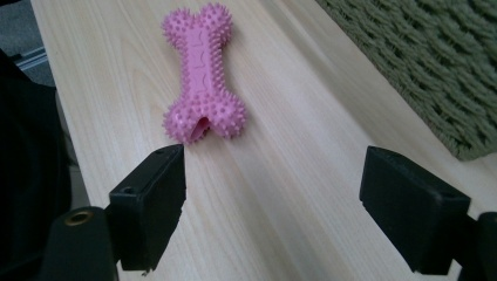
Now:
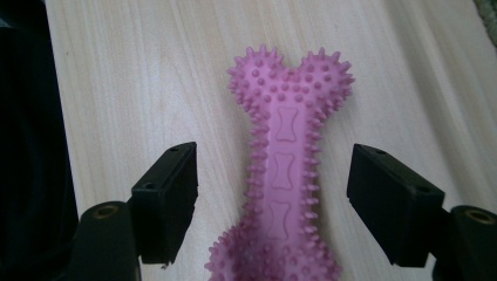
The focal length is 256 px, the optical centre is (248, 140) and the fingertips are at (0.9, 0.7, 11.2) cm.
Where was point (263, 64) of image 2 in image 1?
[178, 14]
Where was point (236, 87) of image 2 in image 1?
[166, 31]
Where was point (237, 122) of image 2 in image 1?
[174, 62]
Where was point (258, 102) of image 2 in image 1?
[179, 33]
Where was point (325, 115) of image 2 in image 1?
[220, 34]
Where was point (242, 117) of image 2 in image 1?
[174, 54]
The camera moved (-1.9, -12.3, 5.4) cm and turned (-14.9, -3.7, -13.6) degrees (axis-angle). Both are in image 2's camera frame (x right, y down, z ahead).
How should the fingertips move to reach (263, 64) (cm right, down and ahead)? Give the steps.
In image 1: (178, 14)
Lens distortion: small
Corrected for the turn = (178, 14) rotated by (14.9, 3.7, 13.6) degrees = (229, -95)
Disparity in y = -95 − 64 = -159 px
Pixels from centre = -95 − 140 = -235 px
Depth = (focal length × move down − pixels from centre × move ahead) ÷ disparity = (256 × (-12.3) − (-235) × 5.4) ÷ (-159) = (-3148.8 − (-1269)) ÷ (-159) = -1879.8 ÷ (-159) = 11.8 cm
Right of the camera = (x − centre x) × depth ÷ focal length = (263 − 248) × 11.8 ÷ 256 = 0.7 cm
Down from the camera = (y − centre y) × depth ÷ focal length = (64 − 140) × 11.8 ÷ 256 = -3.5 cm
From the fingertips = (right, down, depth) − fingertips = (0.7, -3.5, 11.8) − (0.9, 0.7, 11.2) = (-0.2, -4.2, 0.6) cm
Between the fingers? no
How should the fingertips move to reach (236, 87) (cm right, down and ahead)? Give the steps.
In image 1: (166, 31)
Lens distortion: small
Corrected for the turn = (166, 31) rotated by (14.9, 3.7, 13.6) degrees = (212, -75)
Disparity in y = -75 − 87 = -162 px
Pixels from centre = -75 − 140 = -215 px
Depth = (focal length × move down − pixels from centre × move ahead) ÷ disparity = (256 × (-12.3) − (-215) × 5.4) ÷ (-162) = (-3148.8 − (-1161)) ÷ (-162) = -1987.8 ÷ (-162) = 12.3 cm
Right of the camera = (x − centre x) × depth ÷ focal length = (236 − 248) × 12.3 ÷ 256 = -0.6 cm
Down from the camera = (y − centre y) × depth ÷ focal length = (87 − 140) × 12.3 ÷ 256 = -2.5 cm
From the fingertips = (right, down, depth) − fingertips = (-0.6, -2.5, 12.3) − (0.9, 0.7, 11.2) = (-1.5, -3.2, 1.1) cm
Between the fingers? no
